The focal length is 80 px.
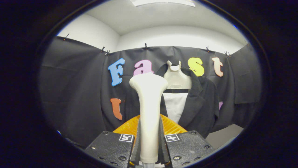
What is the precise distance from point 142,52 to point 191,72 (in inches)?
26.62

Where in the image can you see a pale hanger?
[176, 77]

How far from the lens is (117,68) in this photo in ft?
2.431

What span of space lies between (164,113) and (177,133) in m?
0.149

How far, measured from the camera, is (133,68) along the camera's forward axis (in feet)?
2.390

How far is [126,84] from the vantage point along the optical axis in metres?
0.692

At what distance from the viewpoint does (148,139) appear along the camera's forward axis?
8.1 cm

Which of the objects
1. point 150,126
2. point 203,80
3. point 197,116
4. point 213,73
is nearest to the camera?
point 150,126

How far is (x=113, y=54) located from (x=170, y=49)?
690 millimetres

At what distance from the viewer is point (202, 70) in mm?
634

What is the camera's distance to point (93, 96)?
0.583 m

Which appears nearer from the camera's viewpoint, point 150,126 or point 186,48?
point 150,126

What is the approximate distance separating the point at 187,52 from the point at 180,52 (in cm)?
8.4

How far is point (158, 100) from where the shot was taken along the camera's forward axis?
0.404 feet

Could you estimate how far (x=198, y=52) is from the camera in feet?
2.150

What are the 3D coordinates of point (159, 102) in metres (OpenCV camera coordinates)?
(0.013, 0.033, 0.123)

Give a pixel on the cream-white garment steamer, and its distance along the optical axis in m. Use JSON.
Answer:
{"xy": [149, 98], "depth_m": 0.120}

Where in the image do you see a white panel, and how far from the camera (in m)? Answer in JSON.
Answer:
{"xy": [175, 105], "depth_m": 0.225}

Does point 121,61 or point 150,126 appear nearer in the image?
point 150,126

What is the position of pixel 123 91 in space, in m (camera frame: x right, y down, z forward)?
(-0.270, 0.067, 0.693)

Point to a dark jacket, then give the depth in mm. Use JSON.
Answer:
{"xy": [200, 105], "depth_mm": 201}
